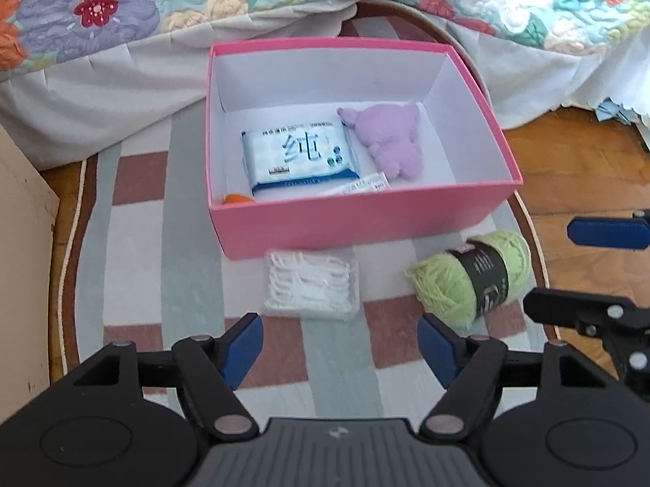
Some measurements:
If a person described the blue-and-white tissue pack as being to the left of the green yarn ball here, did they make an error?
no
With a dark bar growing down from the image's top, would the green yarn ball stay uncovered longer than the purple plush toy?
yes
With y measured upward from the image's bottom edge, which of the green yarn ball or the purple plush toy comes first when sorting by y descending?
the purple plush toy
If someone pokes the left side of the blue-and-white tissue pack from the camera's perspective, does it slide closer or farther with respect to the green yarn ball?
closer
